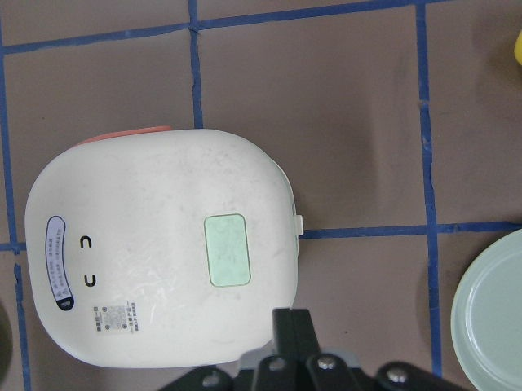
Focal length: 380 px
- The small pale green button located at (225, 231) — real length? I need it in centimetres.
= 4.5
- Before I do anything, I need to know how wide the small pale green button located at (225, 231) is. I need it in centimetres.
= 2.5
